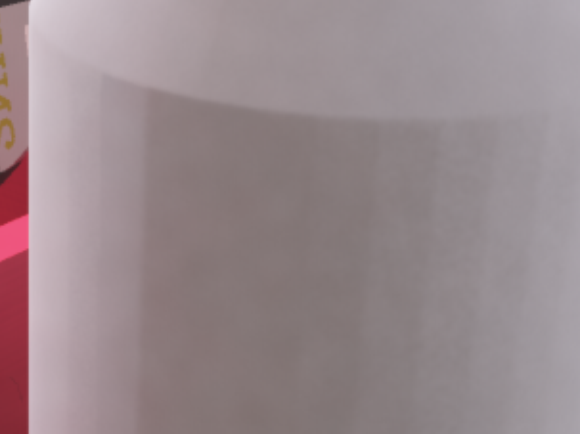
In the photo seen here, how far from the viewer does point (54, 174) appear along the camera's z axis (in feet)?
0.750

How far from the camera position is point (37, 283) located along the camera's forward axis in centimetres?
24.3

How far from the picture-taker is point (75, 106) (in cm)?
21.9

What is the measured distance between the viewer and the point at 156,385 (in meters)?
0.224
